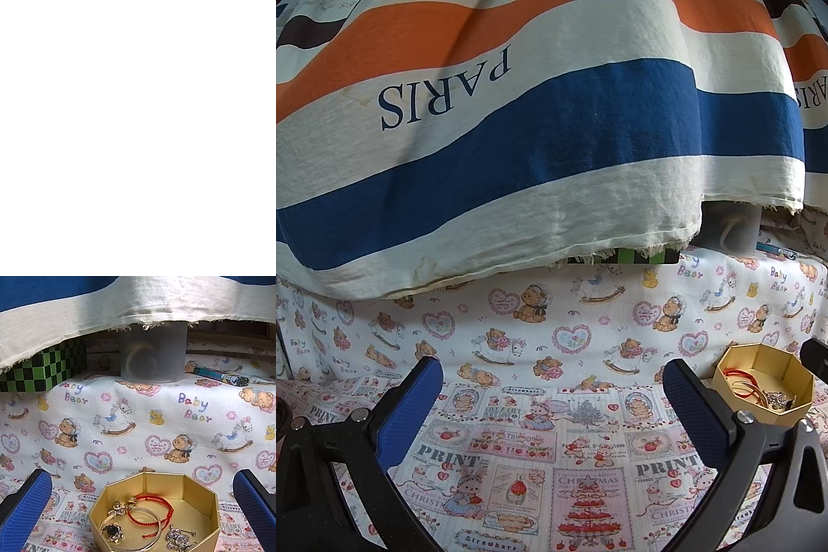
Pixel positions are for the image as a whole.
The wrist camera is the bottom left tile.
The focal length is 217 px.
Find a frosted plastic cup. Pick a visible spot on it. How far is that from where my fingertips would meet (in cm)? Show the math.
Where the fingertips would meet: at (145, 467), depth ~ 12.9 cm
Frosted plastic cup: at (154, 357), depth ~ 23.1 cm
Forward = object depth - fingertip depth = 23.1 - 12.9 = 10.2 cm
Right of the fingertips ~ 1.1 cm
Down from the fingertips ~ -9.1 cm
Total distance = sqrt(forward**2 + right**2 + down**2) = sqrt(10.2**2 + 1.1**2 + (-9.1)**2) = 13.7 cm
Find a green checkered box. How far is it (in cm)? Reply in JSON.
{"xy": [44, 371], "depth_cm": 20.5}
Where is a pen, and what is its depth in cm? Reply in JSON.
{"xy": [221, 376], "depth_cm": 24.4}
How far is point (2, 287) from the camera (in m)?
0.14
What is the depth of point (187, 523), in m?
0.21
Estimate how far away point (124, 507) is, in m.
0.23
